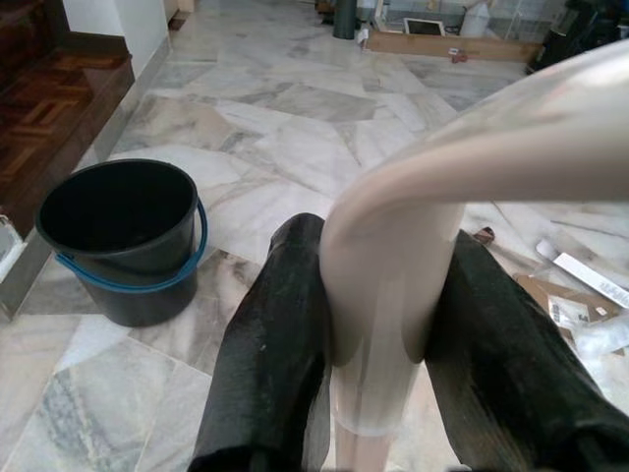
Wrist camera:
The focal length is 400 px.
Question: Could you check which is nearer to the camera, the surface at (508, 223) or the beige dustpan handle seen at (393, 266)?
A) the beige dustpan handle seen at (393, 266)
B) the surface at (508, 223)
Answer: A

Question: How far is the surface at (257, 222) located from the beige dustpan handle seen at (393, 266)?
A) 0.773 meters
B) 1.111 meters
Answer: B

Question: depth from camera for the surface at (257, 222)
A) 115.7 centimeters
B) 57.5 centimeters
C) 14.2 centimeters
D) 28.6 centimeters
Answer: A

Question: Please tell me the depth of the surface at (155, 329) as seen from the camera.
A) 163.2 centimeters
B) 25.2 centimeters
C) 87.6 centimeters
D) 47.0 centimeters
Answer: C

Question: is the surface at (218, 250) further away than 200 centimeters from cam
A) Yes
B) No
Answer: B

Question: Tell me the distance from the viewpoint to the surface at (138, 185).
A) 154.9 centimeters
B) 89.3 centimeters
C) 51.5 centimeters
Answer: B

